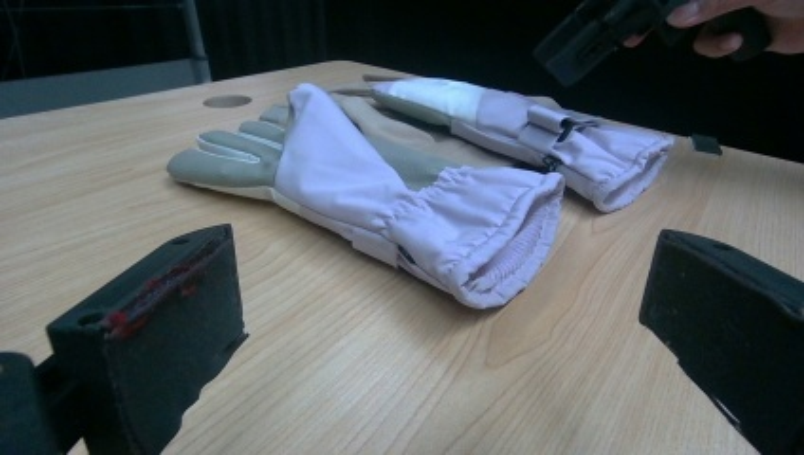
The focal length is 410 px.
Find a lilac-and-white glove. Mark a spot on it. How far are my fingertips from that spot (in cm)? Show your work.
Where the fingertips would meet: at (437, 255), depth ≈ 11.4 cm
Lilac-and-white glove: at (607, 156), depth ≈ 26.3 cm
Forward = object depth - fingertip depth = 26.3 - 11.4 = 14.9 cm
Right of the fingertips ≈ 12.2 cm
Down from the fingertips ≈ -5.3 cm
Straight-line distance = sqrt(forward^2 + right^2 + down^2) = sqrt(14.9^2 + 12.2^2 + (-5.3)^2) = 20.0 cm
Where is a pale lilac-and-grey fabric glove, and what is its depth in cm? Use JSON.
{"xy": [465, 232], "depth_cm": 18.9}
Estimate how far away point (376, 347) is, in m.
0.167
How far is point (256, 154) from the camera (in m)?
0.258
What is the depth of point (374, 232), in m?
0.199
